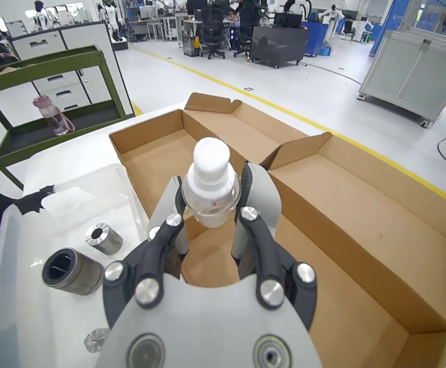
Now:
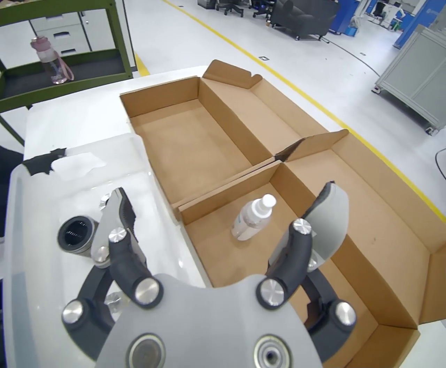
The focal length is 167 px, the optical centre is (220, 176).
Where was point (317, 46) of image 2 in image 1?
[296, 70]
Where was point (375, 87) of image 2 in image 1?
[360, 95]
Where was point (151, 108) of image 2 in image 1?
[140, 143]
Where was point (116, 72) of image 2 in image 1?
[112, 119]
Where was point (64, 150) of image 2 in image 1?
[53, 186]
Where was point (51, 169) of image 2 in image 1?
[41, 207]
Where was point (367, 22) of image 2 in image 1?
[340, 41]
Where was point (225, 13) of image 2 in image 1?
[209, 57]
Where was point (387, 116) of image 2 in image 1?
[377, 118]
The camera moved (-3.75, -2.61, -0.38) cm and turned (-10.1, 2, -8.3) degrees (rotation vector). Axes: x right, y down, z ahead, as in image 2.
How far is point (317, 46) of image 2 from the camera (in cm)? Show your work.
Same point in image 1: (296, 70)
Lens distortion: too large to triangulate
Depth by eye ≈ 259.4 cm
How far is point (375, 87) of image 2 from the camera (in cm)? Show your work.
Same point in image 1: (360, 95)
Lens distortion: too large to triangulate
Depth by eye ≈ 194.6 cm
